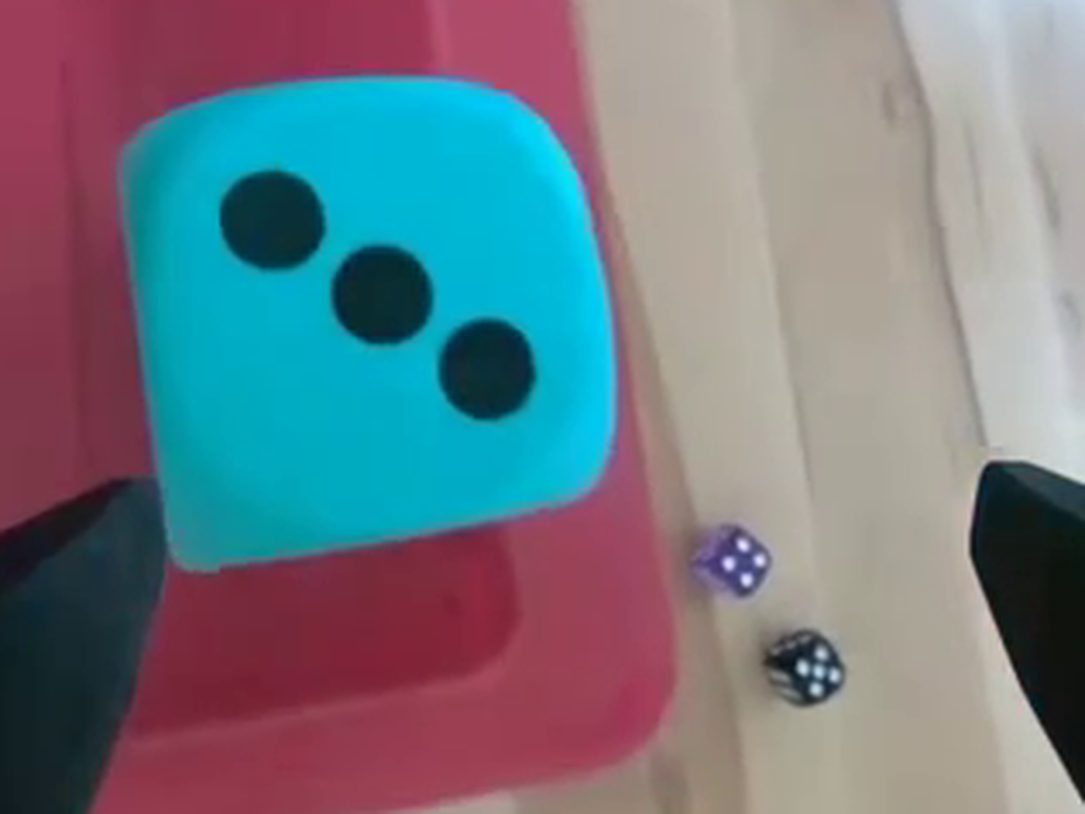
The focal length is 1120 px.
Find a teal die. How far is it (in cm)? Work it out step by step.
Location: (375, 331)
Edges: (140, 345), (601, 268)
Apparent span = sqrt((601 - 140)^2 + (345 - 268)^2) = 467 px
True span ≈ 7.8 cm
Distance = focal length * true span / apparent span = 1120 * 7.8 / 467 = 18.7 cm
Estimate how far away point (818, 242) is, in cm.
30.2
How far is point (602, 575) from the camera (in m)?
0.270
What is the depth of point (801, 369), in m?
0.294
